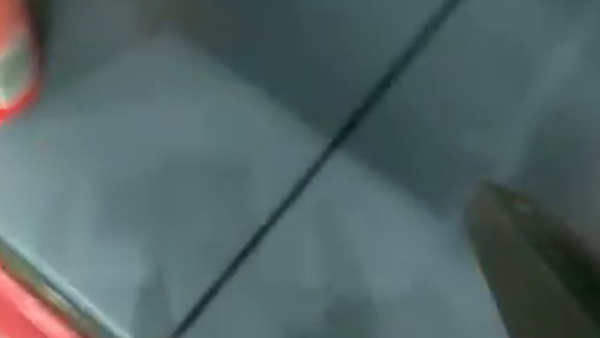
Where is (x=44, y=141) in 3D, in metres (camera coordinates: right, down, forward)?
(-0.113, -0.013, 0.286)

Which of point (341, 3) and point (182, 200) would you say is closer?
point (182, 200)

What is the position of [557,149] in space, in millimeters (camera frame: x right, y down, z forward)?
(117, -8, 345)

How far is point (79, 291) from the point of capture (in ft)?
0.851

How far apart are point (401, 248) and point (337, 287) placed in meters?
0.035

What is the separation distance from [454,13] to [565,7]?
0.062 metres

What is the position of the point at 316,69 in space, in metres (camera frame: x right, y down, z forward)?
(0.006, -0.048, 0.338)

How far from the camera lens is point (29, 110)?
292mm

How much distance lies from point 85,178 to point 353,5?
166mm

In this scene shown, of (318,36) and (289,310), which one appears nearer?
(289,310)

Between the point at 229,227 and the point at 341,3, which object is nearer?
the point at 229,227

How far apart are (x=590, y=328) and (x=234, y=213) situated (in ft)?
0.680

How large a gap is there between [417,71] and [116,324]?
192 mm

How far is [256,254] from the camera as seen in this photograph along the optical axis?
0.285 m

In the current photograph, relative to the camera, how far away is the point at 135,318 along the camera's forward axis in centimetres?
26.0

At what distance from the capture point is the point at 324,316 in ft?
0.916

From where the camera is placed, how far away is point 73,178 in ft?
0.924

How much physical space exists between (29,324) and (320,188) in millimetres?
139

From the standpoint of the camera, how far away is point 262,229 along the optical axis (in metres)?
0.294

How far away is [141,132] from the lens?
30.0 cm

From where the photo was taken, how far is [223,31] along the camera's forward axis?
1.103 feet
